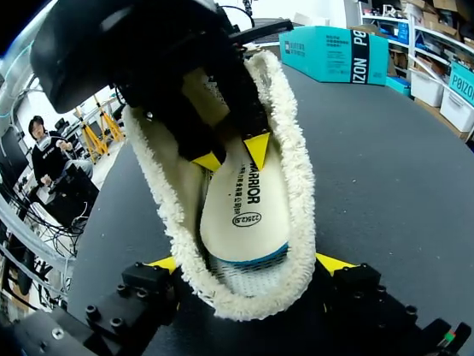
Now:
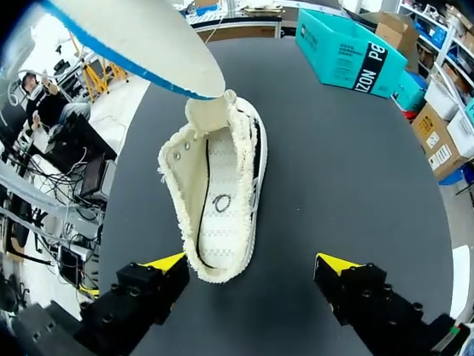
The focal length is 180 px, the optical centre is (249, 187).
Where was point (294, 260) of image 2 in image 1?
[376, 251]
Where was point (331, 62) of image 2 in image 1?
[323, 57]
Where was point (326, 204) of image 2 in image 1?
[381, 170]
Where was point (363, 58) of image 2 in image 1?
[350, 46]
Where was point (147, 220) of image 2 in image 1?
[127, 236]
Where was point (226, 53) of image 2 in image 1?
hidden
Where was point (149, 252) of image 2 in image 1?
hidden
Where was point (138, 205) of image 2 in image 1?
[118, 219]
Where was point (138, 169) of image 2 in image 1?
[125, 181]
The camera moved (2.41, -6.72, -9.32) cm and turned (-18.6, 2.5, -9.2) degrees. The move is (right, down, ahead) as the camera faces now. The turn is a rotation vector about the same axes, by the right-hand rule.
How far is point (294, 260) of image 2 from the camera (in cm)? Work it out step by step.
Same point in image 1: (376, 251)
Lens distortion: too large to triangulate
Estimated depth: about 20.8 cm
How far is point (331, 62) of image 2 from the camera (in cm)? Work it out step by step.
Same point in image 1: (323, 57)
Lens distortion: too large to triangulate
Estimated depth: about 29.8 cm
